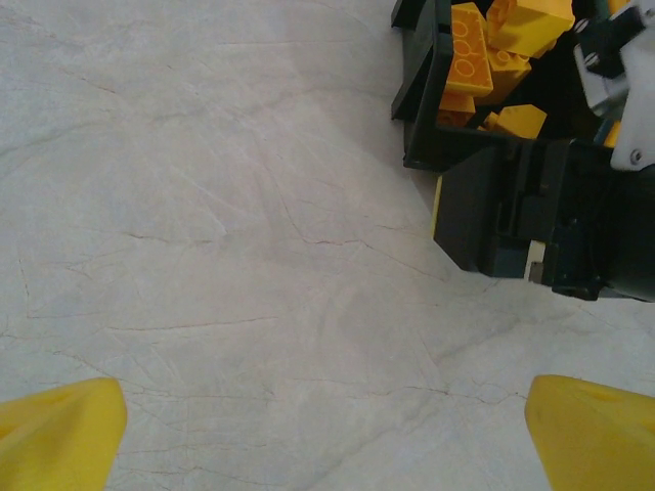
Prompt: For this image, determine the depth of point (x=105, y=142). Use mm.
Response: 246 mm

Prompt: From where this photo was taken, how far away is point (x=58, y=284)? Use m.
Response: 0.214 m

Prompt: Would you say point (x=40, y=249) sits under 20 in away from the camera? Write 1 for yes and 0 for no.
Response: 1

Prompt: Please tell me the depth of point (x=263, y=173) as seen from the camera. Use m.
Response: 0.258 m

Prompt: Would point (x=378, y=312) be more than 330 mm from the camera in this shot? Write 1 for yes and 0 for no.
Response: 0

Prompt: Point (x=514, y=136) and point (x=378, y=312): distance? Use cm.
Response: 13.9 cm

